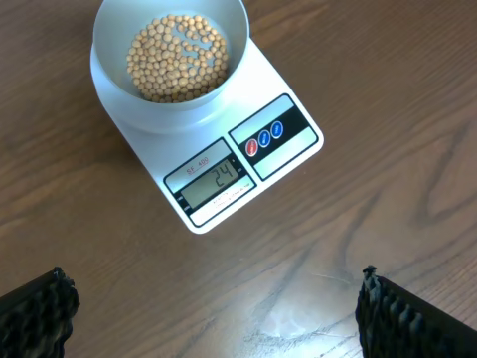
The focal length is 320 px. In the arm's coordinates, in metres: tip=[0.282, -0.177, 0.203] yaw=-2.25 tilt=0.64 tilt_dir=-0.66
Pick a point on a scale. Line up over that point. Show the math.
Scale: pixel (218, 144)
Spot straight below the gripper: (220, 255)
Gap right in the picture ≈ -0.003 m
Gap up in the picture ≈ 0.101 m
Picture right, in the arm's axes = (cos(yaw), sin(yaw)) = (cos(-2.25), sin(-2.25)) = (-0.628, -0.778)
Picture up, in the arm's axes = (-sin(yaw), cos(yaw)) = (0.778, -0.628)
Move = gap right × picture right + gap up × picture up = -0.003 × (-0.628, -0.778) + 0.101 × (0.778, -0.628) = (0.080, -0.061) m
Goal = tip + move = (0.282, -0.177) + (0.080, -0.061) = (0.362, -0.238) m
Length of the move = √(0.080² + (-0.061)²) = 0.101 m
Lined up already (within 0.02 m)? 0.101 ≥ 0.02, so no
